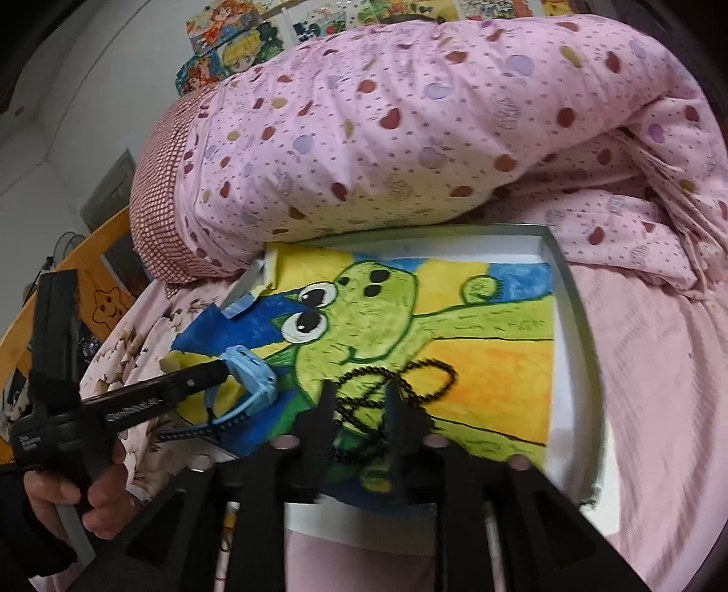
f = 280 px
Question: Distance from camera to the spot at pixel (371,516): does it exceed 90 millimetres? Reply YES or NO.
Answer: YES

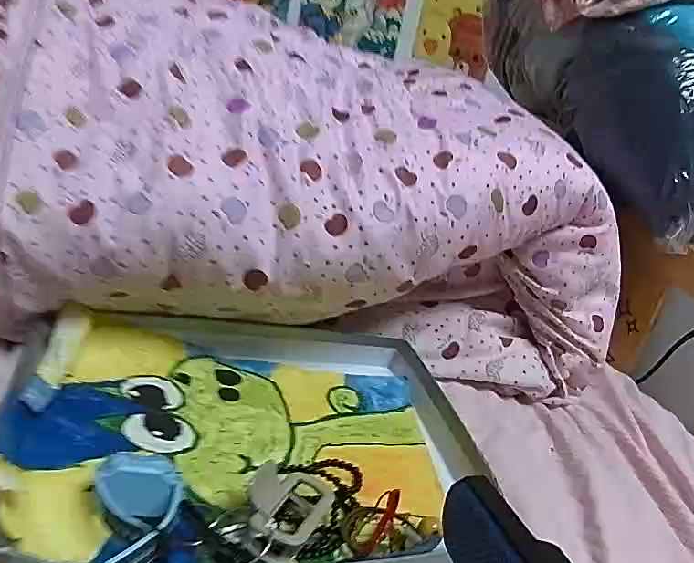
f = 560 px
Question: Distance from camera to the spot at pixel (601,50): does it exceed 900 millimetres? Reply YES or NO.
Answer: NO

